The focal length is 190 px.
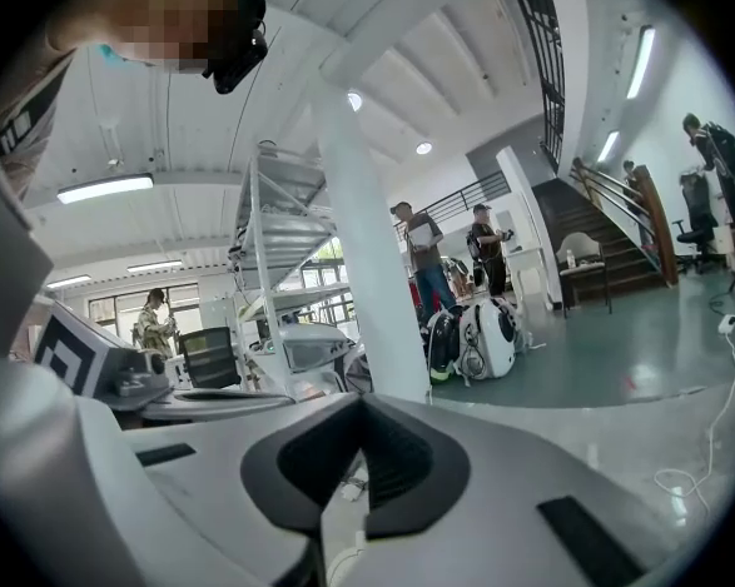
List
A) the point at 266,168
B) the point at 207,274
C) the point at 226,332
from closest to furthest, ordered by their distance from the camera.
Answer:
the point at 266,168, the point at 226,332, the point at 207,274

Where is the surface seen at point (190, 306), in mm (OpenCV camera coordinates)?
(-4466, 303, 3731)

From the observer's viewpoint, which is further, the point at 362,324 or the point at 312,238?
the point at 312,238

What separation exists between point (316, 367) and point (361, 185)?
0.965 metres

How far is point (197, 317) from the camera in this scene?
3810mm

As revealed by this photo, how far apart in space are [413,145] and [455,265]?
13.431 feet

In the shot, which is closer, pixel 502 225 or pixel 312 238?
pixel 312 238

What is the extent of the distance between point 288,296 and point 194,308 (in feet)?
16.459

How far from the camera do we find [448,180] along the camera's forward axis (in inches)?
206.51

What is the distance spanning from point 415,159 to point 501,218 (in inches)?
139.85

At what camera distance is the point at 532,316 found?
1607mm

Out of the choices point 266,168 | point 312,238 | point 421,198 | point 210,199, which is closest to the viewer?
point 266,168

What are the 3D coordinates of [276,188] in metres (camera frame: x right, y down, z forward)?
(-0.470, -0.546, 0.849)

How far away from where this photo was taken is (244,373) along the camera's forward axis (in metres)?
1.614

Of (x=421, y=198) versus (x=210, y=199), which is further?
(x=421, y=198)

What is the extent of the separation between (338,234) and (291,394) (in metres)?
0.813

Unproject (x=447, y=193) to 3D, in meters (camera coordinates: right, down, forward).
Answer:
(2.544, -3.183, 5.354)

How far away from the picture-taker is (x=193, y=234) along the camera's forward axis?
2.546 metres

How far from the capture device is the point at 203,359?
1279 millimetres

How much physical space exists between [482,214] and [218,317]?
5.695 metres

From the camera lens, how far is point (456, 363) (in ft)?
3.072

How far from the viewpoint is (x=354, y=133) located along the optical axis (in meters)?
0.991

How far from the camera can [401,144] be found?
16.204ft
